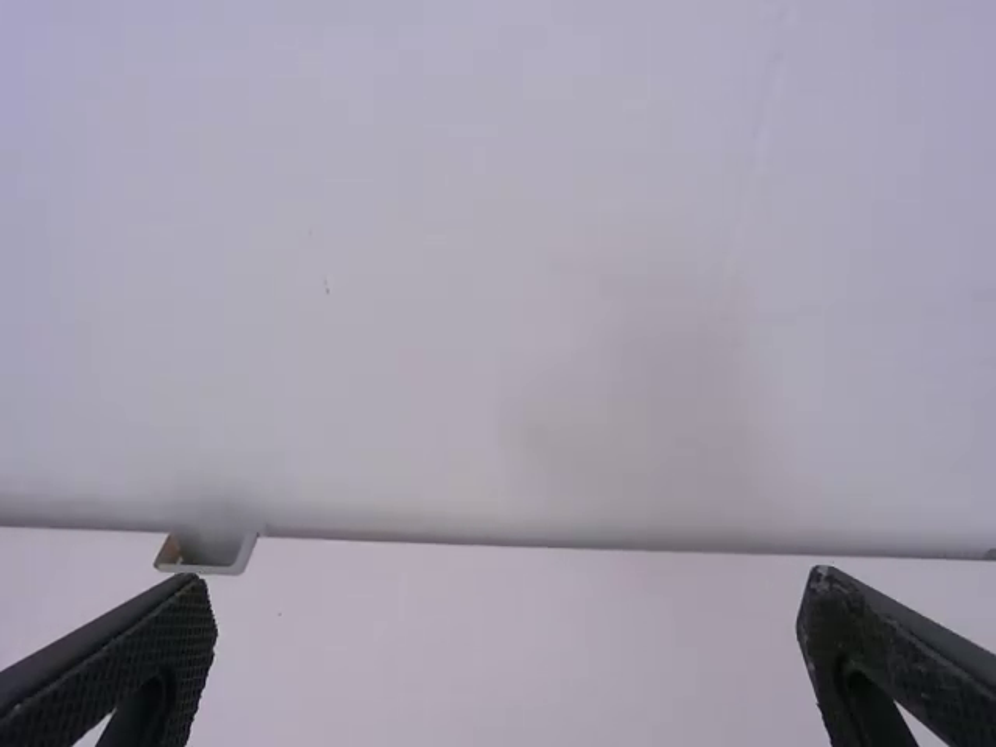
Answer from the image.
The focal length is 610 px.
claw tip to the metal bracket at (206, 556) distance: 17.6 in.
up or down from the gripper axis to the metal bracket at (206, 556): Down.
